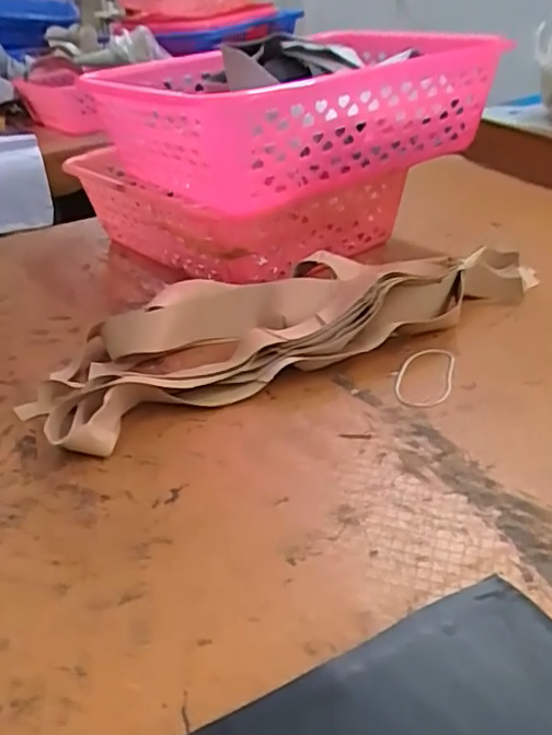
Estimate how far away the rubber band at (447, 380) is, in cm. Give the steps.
Opposite edges: (395, 378), (453, 378)
Real size ≈ 5.3 cm
Apparent size = 453 - 395 = 58 px
Focal length ≈ 640 px
Distance = focal length × real size / apparent size = 640 × 5.3 / 58 = 58.5 cm
